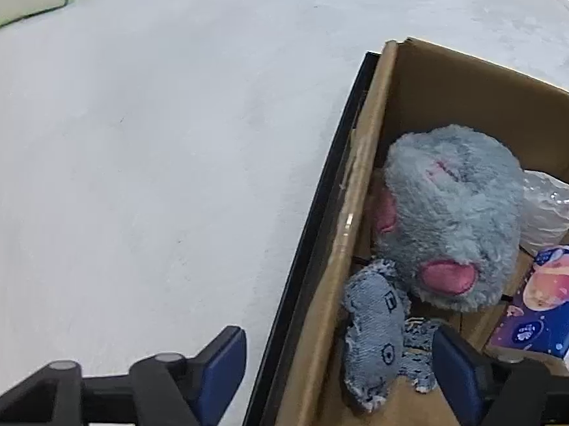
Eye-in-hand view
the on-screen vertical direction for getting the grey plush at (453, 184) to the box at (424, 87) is up
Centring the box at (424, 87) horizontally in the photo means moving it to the left.
